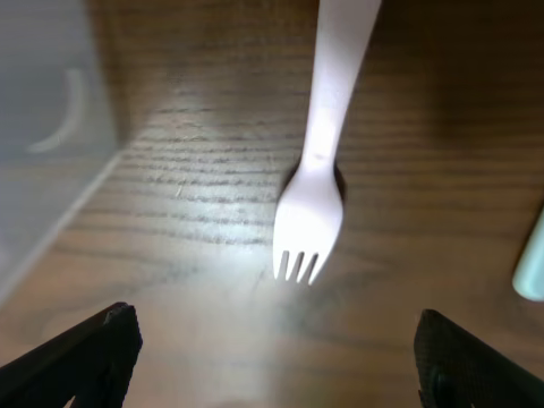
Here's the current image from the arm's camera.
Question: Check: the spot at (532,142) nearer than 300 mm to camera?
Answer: yes

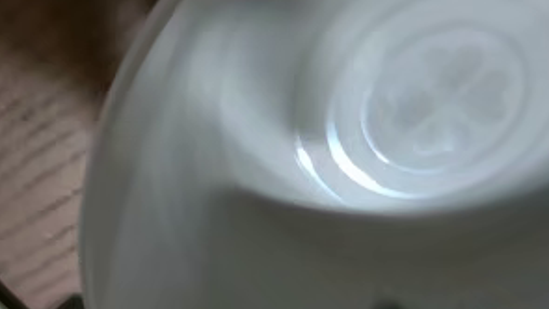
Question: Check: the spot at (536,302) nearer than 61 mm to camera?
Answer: no

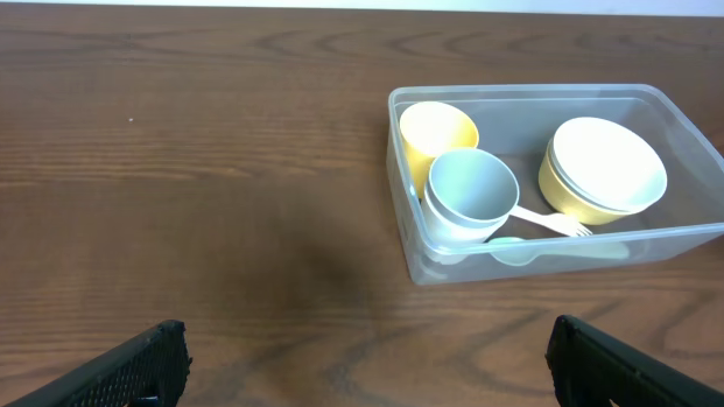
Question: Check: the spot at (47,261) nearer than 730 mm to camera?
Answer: yes

